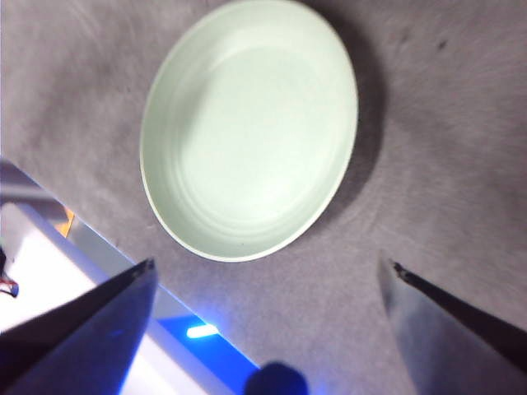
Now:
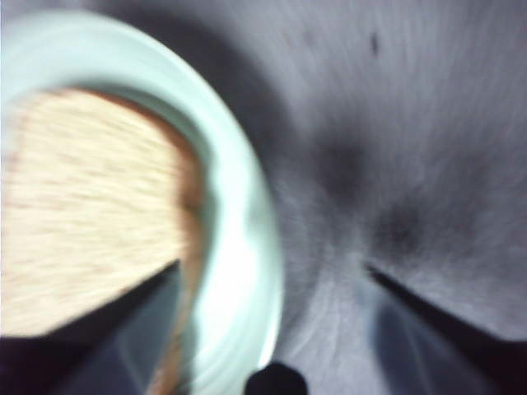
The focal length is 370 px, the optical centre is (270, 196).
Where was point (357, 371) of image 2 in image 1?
[384, 237]
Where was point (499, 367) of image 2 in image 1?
on the gripper
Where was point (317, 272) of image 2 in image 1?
[375, 172]
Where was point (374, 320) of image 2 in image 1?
on the gripper
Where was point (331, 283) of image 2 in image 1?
[382, 180]
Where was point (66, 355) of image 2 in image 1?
on the gripper
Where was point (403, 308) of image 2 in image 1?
on the gripper
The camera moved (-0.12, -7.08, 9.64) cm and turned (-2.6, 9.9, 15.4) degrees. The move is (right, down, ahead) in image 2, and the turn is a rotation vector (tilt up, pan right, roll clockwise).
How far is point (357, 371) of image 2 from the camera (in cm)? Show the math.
In image 1: (384, 237)
Lens distortion: small
With the camera's turn undone = (384, 237) rotated by (2.6, -9.9, -15.4) degrees = (322, 197)
Parallax in y = 197 - 371 = -174 px
Pixels from centre = 197 - 196 = 1 px
Depth = (focal length * move down - pixels from centre * move ahead) / parallax = (370 * (-7.08) - 1 * 9.64) / (-174) = (-2619.6 - 9.64) / (-174) = -2629.24 / (-174) = 15.1 cm
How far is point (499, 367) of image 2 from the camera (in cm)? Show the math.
In image 1: it moves with the camera, so can't triangulate
Depth by eye ~ 6.4 cm
